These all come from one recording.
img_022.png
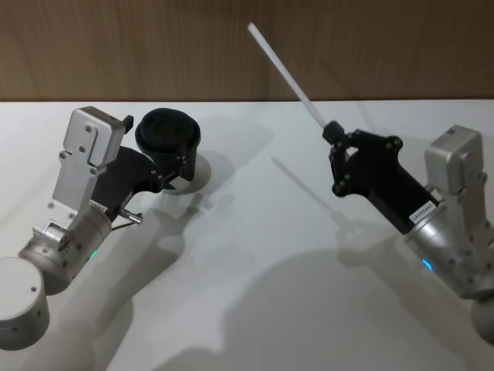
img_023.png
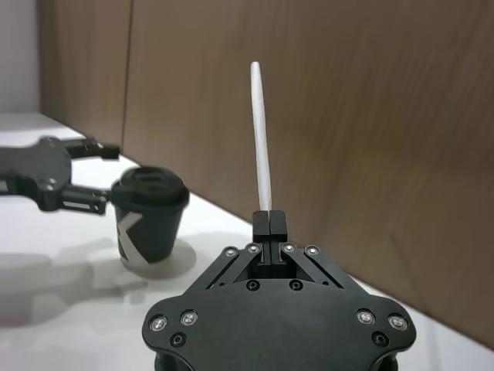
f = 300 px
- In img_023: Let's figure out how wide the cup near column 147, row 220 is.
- Roughly 7.7 cm
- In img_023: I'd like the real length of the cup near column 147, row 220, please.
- Roughly 12.0 cm
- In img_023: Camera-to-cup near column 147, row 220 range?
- Roughly 33.8 cm
